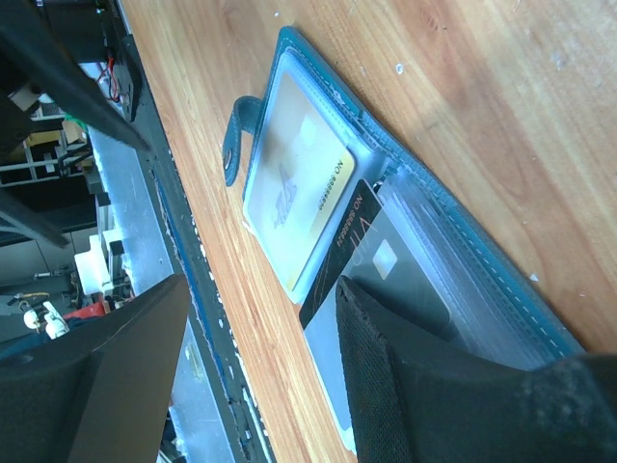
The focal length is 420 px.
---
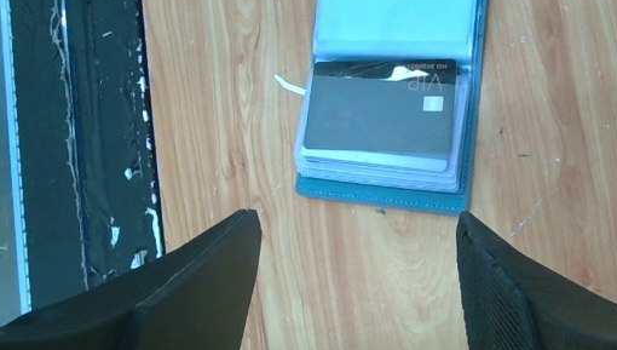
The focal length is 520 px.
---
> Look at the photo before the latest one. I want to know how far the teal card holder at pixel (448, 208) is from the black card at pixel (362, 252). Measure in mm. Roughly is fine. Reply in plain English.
Straight-line distance, the teal card holder at pixel (448, 208) to the black card at pixel (362, 252): 31 millimetres.
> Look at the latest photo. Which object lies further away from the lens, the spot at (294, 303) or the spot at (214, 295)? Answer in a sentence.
Comparing how far the spot at (294, 303) and the spot at (214, 295) are from the camera, the farther is the spot at (294, 303).
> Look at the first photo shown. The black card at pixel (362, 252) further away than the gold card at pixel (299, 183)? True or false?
false
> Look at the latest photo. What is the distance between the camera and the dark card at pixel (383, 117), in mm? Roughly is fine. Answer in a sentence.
The estimated depth of the dark card at pixel (383, 117) from the camera is 290 millimetres.
